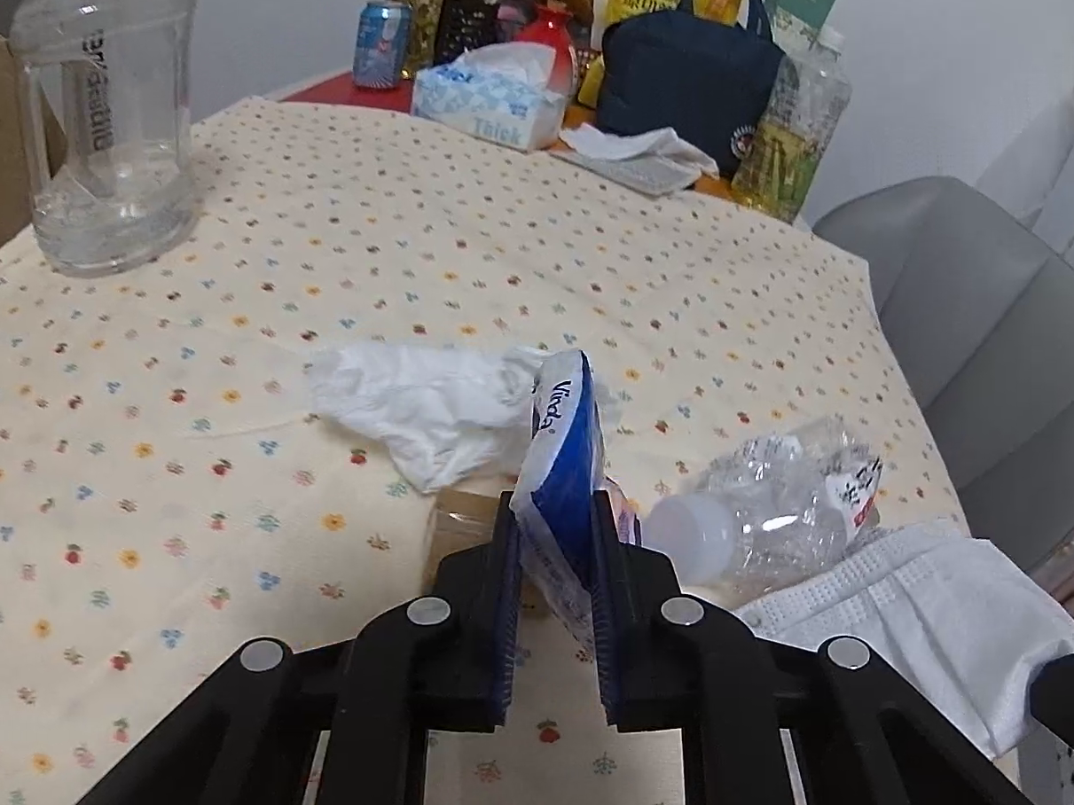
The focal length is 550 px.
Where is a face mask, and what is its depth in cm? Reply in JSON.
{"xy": [905, 619], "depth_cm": 12.1}
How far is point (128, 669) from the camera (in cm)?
11.5
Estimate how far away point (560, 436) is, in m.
0.11
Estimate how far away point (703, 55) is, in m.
0.54
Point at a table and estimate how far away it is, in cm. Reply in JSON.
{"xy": [106, 353], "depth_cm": 20.2}
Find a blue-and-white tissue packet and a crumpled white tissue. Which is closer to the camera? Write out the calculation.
Blue-and-white tissue packet: at (560, 441), depth ≈ 11.3 cm
Crumpled white tissue: at (426, 406), depth ≈ 20.0 cm
Comparison: 11.3 < 20.0
Closer: blue-and-white tissue packet
